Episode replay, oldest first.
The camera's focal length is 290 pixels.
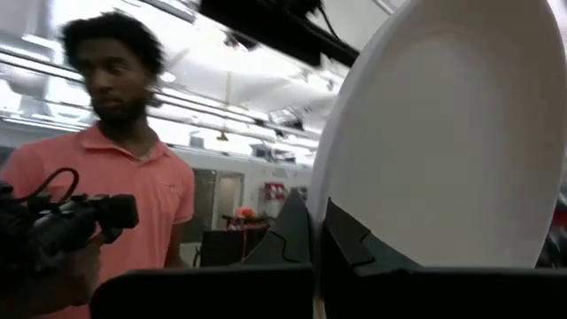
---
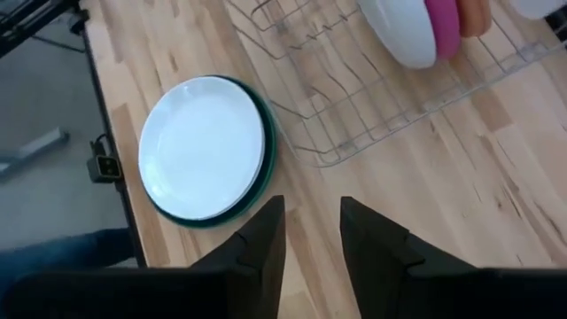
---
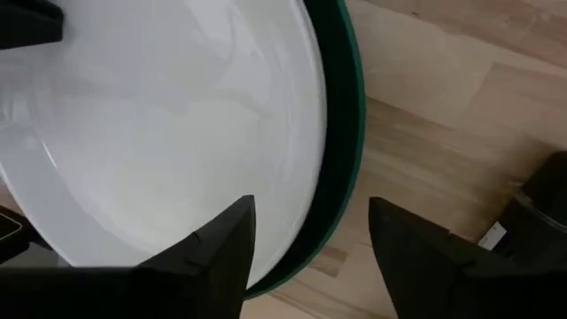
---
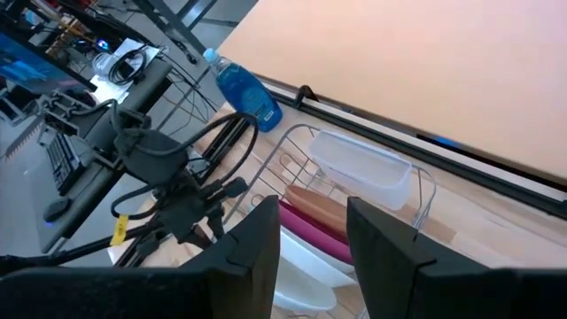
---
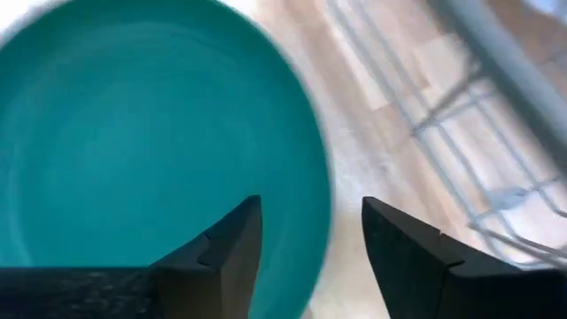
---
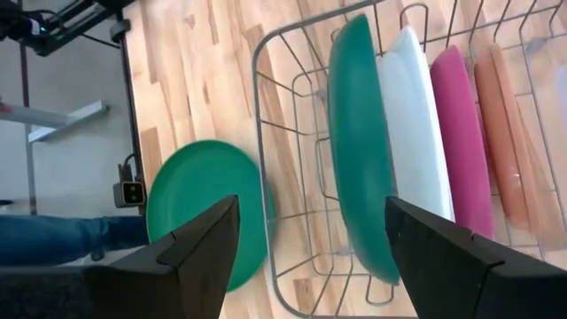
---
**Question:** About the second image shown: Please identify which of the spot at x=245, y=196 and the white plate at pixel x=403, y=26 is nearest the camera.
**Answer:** the white plate at pixel x=403, y=26

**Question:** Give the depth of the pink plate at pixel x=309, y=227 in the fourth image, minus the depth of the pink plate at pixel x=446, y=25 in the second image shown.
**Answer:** 162 millimetres

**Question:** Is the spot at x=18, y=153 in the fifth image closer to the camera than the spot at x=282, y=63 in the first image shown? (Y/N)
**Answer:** Y

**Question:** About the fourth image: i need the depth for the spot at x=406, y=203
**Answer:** about 570 millimetres

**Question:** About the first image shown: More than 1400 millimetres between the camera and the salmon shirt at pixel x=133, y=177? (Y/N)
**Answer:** N

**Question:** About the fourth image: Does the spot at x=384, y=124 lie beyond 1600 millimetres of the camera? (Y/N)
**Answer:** N

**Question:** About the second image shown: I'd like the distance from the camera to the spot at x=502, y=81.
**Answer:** about 392 millimetres

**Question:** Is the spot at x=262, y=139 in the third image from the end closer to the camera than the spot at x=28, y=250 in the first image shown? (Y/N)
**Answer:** N

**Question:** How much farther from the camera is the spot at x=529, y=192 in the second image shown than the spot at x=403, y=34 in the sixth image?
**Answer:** 180 millimetres

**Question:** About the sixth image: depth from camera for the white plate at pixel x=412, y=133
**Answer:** about 175 millimetres

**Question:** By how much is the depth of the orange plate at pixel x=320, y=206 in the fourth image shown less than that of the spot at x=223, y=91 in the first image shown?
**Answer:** 3199 millimetres

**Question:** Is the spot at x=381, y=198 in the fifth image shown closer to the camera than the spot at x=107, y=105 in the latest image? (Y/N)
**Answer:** Y

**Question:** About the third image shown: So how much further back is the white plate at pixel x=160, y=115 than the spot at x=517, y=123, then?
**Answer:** about 48 millimetres

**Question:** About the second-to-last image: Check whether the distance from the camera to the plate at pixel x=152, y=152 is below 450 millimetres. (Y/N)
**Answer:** Y

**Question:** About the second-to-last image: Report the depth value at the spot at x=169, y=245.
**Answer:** about 191 millimetres

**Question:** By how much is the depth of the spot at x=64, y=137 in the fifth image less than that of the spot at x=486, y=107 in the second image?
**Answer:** 191 millimetres

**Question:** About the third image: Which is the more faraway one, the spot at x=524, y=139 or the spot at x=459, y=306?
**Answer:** the spot at x=524, y=139

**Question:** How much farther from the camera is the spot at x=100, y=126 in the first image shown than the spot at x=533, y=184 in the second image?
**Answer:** 247 millimetres

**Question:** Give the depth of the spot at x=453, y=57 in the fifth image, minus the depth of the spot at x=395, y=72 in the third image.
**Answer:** 26 millimetres

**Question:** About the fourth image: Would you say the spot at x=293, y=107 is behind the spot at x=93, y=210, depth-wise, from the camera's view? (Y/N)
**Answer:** N

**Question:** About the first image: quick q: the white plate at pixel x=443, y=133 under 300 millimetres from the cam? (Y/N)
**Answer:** Y

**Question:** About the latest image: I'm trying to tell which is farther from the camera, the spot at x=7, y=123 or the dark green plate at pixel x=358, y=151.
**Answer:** the spot at x=7, y=123

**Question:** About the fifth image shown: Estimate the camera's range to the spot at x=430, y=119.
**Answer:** about 185 millimetres

